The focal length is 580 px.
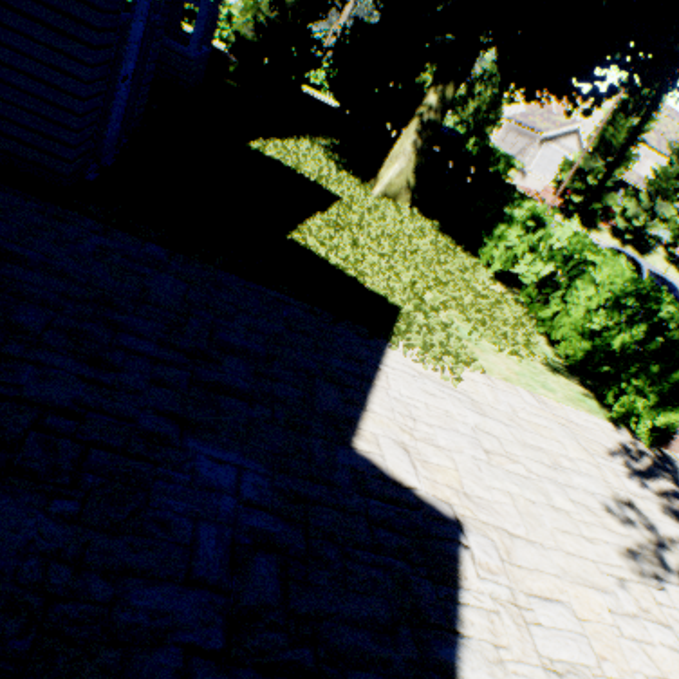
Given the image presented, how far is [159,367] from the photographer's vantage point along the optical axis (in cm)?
455

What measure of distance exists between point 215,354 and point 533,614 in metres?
3.28

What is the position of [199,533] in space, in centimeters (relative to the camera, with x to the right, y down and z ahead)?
(-81, 113, 324)

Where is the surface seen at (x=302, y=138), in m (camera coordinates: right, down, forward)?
(-1.14, -6.01, 18.50)

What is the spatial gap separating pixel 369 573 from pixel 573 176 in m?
45.3

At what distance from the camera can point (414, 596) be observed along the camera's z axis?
11.6 feet

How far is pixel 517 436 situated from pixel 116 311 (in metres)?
4.39

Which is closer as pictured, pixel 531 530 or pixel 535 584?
pixel 535 584

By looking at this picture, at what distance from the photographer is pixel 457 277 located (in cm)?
1195

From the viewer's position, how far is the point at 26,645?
7.54 ft

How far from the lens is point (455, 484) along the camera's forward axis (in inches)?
195

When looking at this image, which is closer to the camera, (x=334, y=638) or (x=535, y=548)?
(x=334, y=638)

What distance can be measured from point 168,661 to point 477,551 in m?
2.55

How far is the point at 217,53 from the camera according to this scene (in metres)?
22.8

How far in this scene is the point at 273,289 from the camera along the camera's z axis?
23.0ft

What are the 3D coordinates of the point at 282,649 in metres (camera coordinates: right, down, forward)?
(-0.29, 1.60, 2.80)

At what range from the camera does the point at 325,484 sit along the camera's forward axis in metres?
4.15

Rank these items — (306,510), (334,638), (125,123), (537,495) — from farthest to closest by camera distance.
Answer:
(125,123) → (537,495) → (306,510) → (334,638)

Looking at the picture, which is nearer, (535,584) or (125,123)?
(535,584)

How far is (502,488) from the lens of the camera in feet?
17.3

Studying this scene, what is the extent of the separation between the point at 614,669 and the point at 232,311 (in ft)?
14.9

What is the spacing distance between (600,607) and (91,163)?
763 centimetres

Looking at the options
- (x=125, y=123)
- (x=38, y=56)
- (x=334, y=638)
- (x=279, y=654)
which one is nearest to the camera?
(x=279, y=654)
